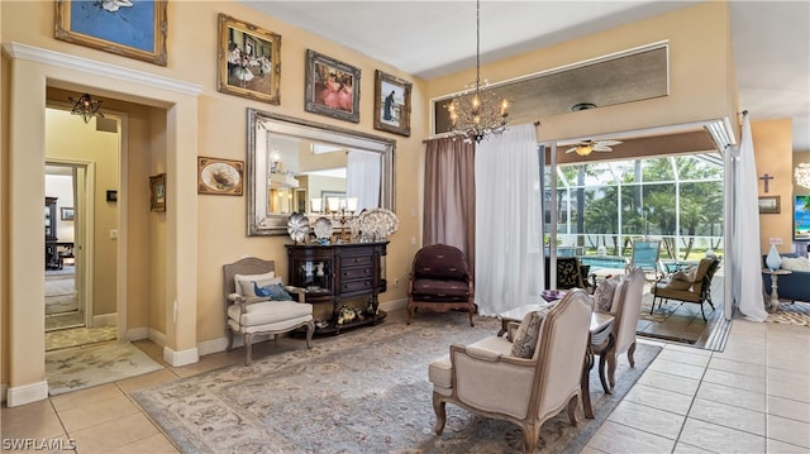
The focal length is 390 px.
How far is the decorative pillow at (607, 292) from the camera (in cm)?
324.8
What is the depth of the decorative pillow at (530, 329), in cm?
225.6
